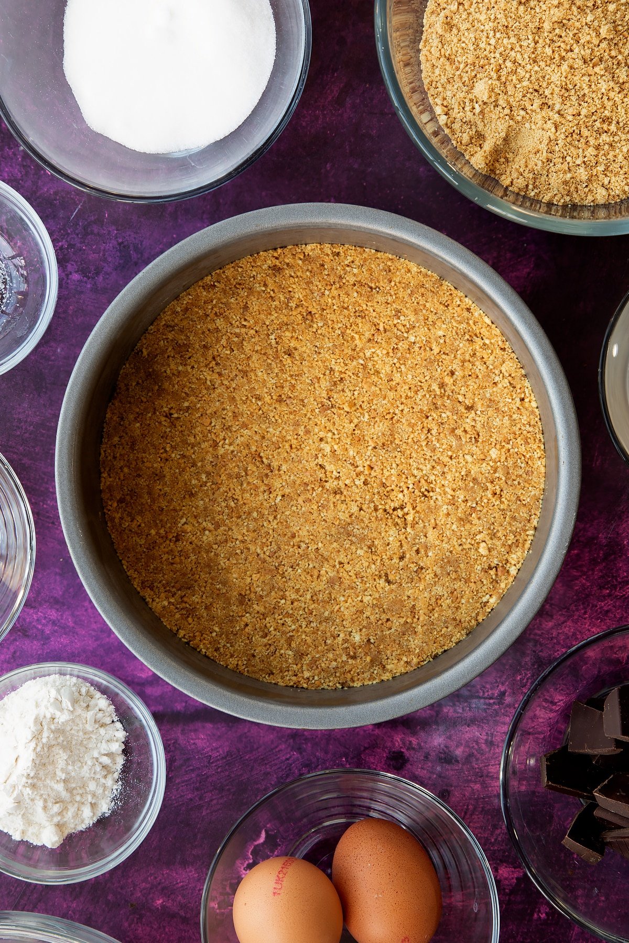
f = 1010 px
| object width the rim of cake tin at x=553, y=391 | 21 cm |
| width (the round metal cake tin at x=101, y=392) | 22 cm |
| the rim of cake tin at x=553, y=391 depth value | 41 cm |
